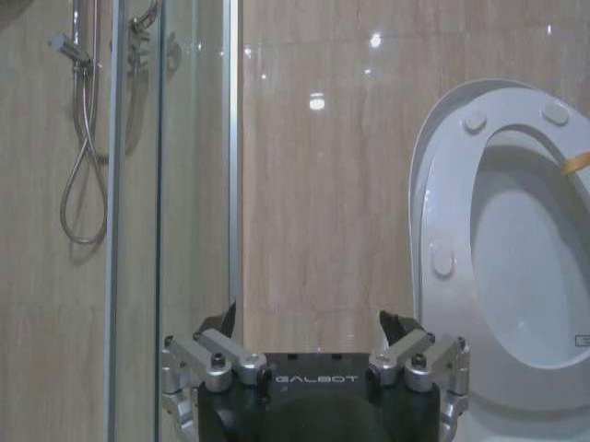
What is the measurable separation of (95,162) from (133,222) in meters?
0.586

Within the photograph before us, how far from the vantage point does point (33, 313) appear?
86.1 centimetres

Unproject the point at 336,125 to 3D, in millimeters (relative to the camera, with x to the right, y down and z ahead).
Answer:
(122, -215, 857)

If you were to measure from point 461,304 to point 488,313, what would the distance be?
10.1 centimetres

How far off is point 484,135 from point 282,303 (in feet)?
1.799

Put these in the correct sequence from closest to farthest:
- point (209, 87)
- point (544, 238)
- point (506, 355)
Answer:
1. point (506, 355)
2. point (544, 238)
3. point (209, 87)

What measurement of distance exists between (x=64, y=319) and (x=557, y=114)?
1210 mm

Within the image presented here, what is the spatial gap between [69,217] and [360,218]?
846mm

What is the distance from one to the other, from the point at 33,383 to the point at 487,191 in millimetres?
1198

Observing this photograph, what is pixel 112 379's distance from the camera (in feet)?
1.192

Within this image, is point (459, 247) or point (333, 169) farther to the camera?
point (333, 169)

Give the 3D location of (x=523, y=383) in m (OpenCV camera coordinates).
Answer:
(0.353, 0.183, 0.449)

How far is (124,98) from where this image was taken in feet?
1.434

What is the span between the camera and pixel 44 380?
83.6cm

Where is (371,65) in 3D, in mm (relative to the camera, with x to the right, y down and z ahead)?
(227, -349, 864)

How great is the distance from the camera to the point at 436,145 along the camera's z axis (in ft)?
1.826

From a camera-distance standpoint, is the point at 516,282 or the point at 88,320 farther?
the point at 88,320

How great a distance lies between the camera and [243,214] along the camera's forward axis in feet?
2.797

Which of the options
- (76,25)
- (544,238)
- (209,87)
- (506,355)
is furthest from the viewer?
(76,25)

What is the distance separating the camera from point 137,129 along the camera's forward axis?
1.451 ft

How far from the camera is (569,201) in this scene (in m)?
0.523

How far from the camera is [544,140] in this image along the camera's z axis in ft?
1.649

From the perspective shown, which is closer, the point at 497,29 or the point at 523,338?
the point at 523,338
